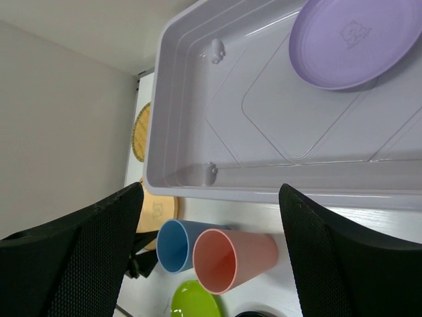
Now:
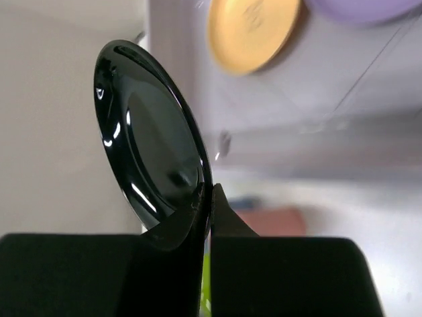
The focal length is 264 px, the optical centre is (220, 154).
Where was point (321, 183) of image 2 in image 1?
hidden
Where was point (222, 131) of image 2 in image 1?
[210, 165]
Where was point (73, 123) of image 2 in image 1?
[66, 144]
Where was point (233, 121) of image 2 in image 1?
[221, 157]
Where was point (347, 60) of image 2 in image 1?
[319, 116]
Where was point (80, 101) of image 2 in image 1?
[76, 125]
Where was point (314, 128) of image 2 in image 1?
[290, 168]
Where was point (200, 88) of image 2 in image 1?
[194, 126]
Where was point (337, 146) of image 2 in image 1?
[308, 184]
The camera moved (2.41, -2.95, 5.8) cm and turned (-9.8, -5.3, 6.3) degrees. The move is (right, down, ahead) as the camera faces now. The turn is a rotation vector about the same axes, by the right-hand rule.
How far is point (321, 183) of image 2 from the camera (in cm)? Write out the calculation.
In image 1: hidden, so can't triangulate
Depth ~ 37.2 cm
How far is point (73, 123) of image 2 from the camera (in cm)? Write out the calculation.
In image 1: (66, 144)
Lens distortion: small
Corrected for the turn = (66, 144) rotated by (9.8, 5.3, -6.3) degrees = (92, 115)
Parallax in x = 92 - 73 = 19 px
Pixels from centre = 92 - 220 = -128 px
Depth = (focal length * move right - pixels from centre * move ahead) / parallax = (264 * 2.41 - (-128) * 5.8) / 19 = (636.24 - (-742.4)) / 19 = 1378.64 / 19 = 72.6 cm
